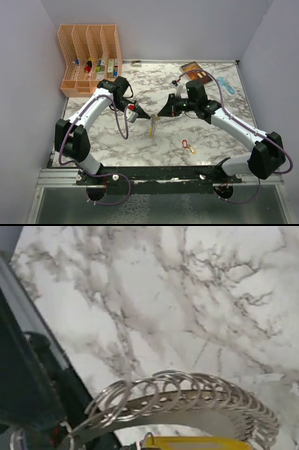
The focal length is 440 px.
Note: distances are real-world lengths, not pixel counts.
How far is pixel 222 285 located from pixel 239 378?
81 millimetres

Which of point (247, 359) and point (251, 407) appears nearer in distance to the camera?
point (251, 407)

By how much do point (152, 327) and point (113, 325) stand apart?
0.063 metres

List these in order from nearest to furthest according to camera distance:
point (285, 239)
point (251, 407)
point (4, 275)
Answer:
point (251, 407)
point (285, 239)
point (4, 275)

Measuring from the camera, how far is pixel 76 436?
0.573 ft

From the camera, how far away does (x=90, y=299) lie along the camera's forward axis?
0.522 m

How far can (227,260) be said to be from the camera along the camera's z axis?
0.380 meters

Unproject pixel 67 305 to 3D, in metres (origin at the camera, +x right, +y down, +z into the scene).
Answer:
(-0.101, -0.039, 0.558)

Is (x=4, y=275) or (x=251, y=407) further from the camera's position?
(x=4, y=275)

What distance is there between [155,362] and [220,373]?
8.1 centimetres

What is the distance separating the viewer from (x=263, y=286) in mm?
349

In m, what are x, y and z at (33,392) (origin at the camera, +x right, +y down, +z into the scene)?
(-0.044, 0.021, 0.166)

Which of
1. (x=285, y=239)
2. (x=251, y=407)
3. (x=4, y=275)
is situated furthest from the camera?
(x=4, y=275)

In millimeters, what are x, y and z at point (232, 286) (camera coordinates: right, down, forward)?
(69, -42, 372)

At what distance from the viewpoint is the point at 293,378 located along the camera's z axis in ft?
1.048

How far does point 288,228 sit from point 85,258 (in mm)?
270

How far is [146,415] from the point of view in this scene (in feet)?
0.551

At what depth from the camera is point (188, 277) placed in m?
0.411

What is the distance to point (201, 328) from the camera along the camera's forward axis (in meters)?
0.392

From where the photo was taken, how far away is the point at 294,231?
0.336 metres

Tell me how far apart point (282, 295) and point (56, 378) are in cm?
31.7
